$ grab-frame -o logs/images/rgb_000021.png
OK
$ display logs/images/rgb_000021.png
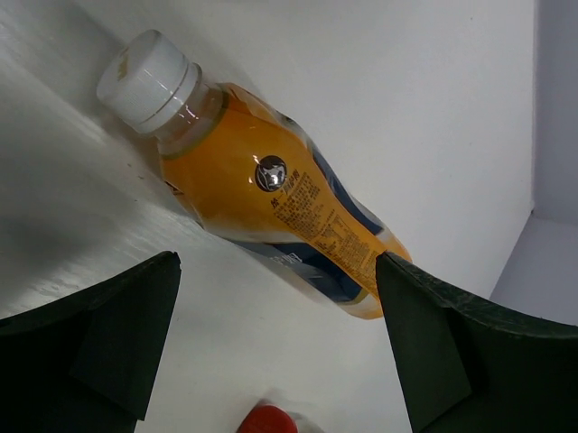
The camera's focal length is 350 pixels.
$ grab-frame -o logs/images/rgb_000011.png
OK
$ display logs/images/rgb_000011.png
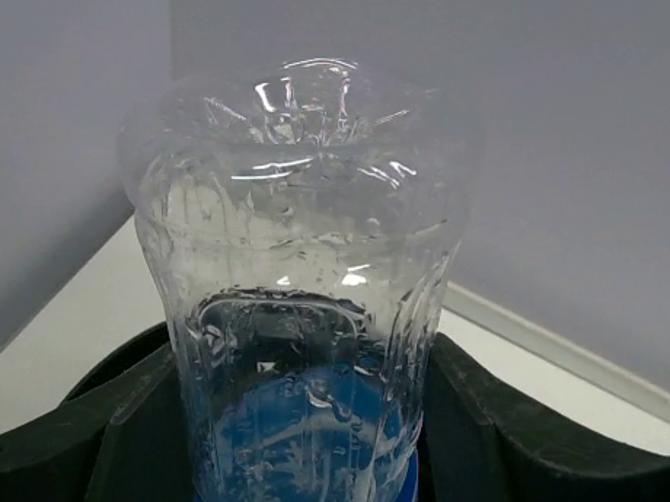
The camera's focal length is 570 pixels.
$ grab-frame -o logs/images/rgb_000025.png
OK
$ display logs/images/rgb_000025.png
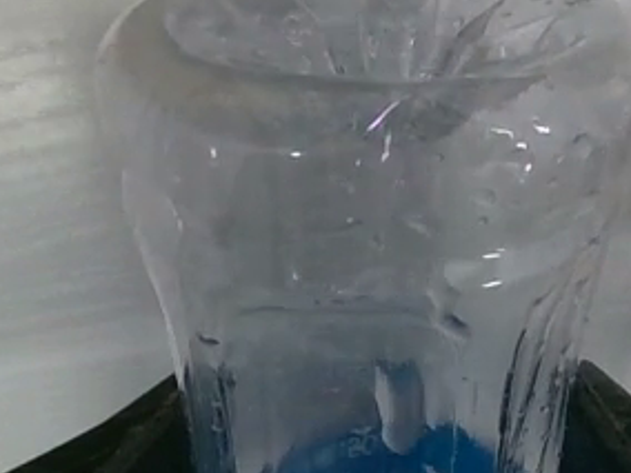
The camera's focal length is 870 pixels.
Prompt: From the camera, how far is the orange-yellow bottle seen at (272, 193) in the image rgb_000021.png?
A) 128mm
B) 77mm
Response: A)

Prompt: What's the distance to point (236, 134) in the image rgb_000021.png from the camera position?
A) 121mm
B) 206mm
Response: A)

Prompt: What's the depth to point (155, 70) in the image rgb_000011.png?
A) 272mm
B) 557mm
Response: B)

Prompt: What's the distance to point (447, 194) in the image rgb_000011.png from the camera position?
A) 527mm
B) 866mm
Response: A)

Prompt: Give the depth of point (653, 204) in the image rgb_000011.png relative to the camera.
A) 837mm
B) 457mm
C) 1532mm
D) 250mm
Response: B)

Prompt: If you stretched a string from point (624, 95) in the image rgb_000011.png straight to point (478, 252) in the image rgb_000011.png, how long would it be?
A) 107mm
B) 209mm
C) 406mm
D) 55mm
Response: B)

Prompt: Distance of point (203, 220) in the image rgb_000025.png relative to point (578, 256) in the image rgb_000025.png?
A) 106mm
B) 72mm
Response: B)

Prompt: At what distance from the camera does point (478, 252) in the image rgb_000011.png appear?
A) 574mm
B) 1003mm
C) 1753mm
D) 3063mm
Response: A)

